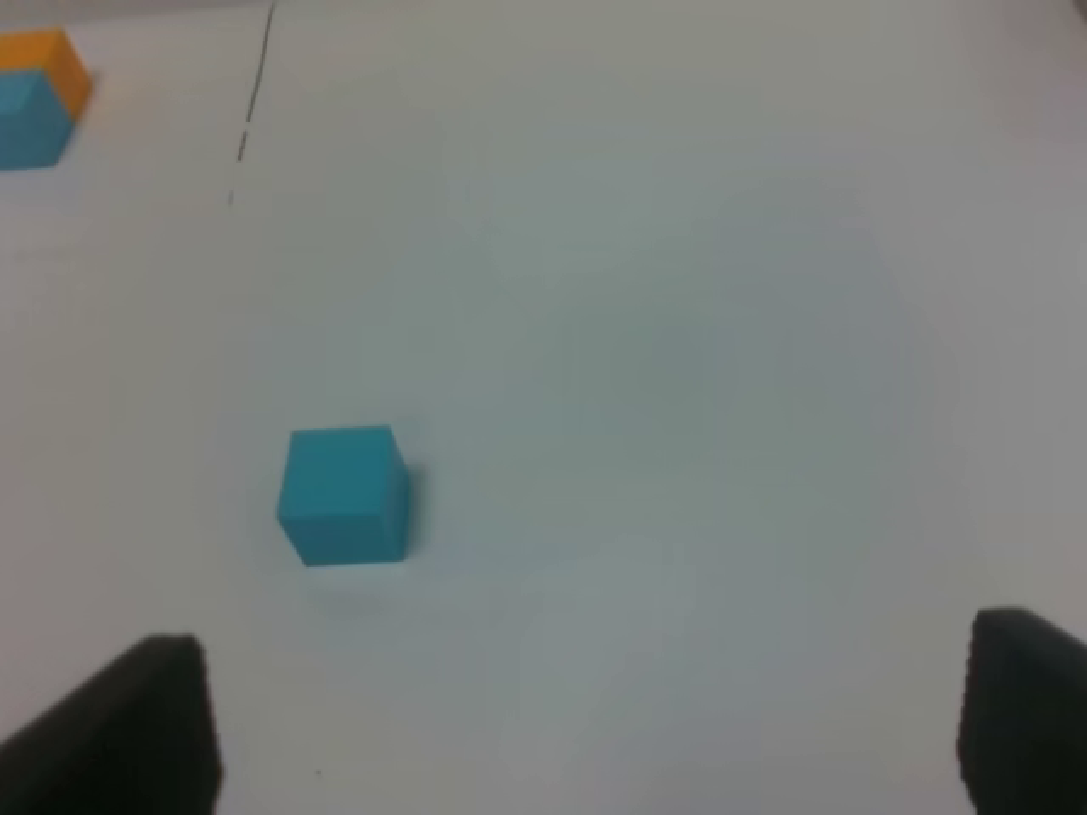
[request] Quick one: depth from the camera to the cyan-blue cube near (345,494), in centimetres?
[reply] approximately 39.4 centimetres
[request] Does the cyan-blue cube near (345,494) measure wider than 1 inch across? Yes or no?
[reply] yes
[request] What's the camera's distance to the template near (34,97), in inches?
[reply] approximately 23.2 inches
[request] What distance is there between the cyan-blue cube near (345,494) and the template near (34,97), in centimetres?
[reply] approximately 35.6 centimetres
